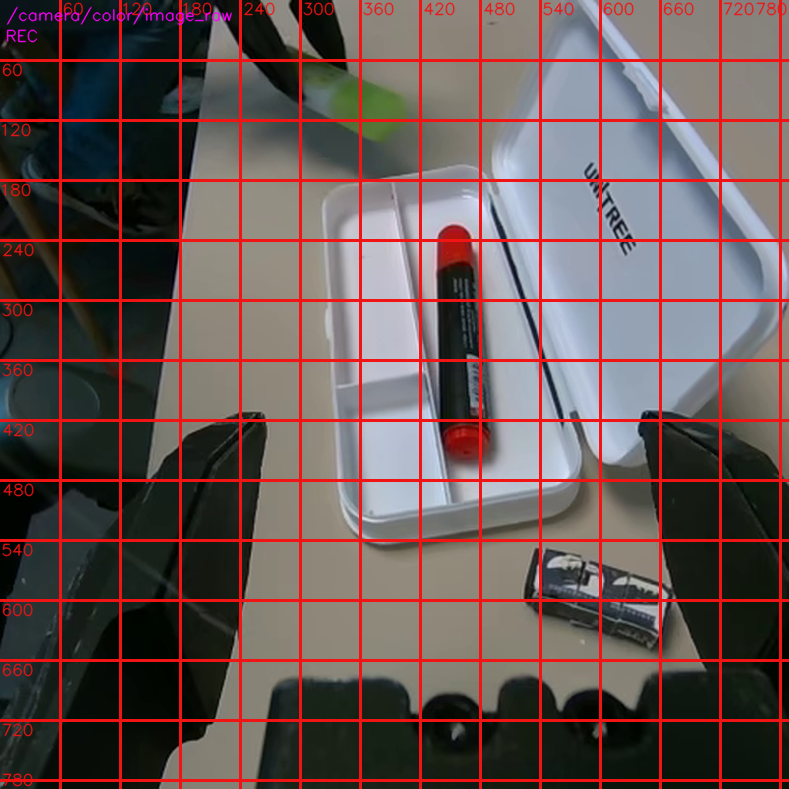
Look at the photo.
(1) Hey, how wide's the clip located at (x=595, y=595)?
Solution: 1.9 cm
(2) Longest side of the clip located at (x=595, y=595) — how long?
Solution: 3.9 cm
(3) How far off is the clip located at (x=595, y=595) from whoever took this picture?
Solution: 18.6 cm
